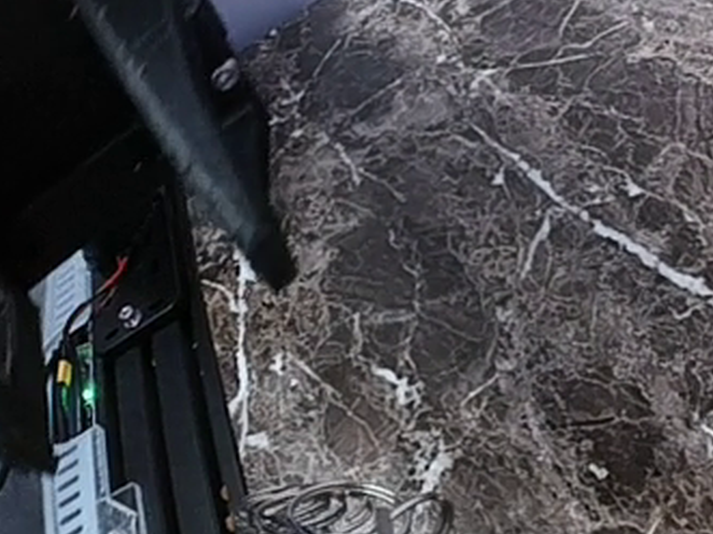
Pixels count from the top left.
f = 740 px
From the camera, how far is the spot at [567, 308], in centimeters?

I'd say 29.6 cm.

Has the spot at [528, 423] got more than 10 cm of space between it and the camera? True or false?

True

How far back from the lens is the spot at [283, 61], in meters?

I'd estimate 0.550 m.

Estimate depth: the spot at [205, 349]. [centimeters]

Looks like 39.3 cm.

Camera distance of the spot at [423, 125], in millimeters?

Approximately 416 mm.

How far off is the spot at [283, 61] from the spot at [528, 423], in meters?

Looks like 0.372 m.

